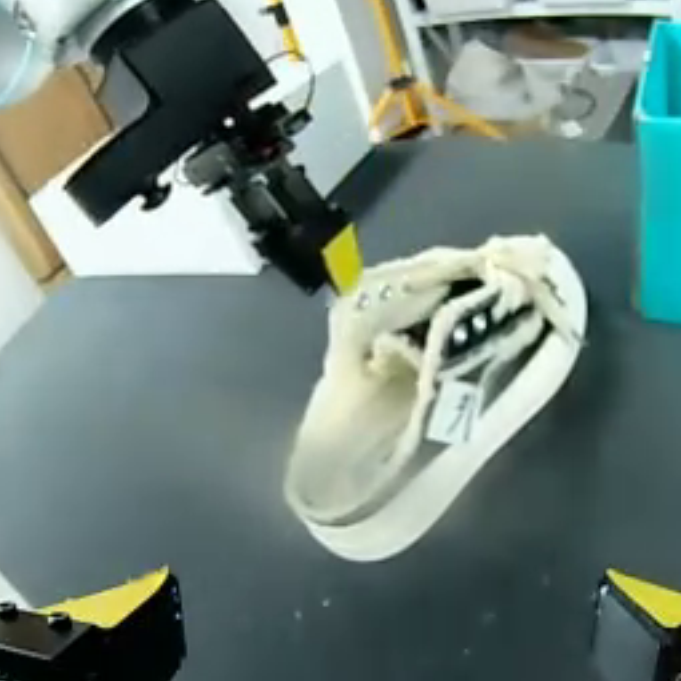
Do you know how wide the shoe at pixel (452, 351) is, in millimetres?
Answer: 125
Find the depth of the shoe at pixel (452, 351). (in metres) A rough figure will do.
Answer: 0.31
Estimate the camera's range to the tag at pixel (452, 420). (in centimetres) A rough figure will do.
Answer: 31
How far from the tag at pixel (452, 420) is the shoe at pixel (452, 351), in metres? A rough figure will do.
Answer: 0.04
